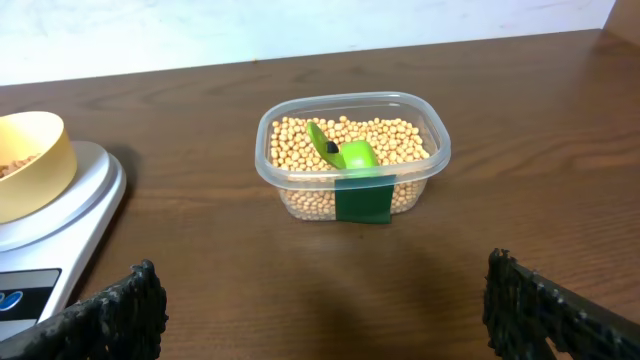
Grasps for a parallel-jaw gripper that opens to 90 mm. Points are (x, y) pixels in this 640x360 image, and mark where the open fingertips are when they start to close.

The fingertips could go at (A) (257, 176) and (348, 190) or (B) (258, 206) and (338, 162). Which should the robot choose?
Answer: B

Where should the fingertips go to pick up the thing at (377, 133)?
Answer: [[247, 172], [343, 160]]

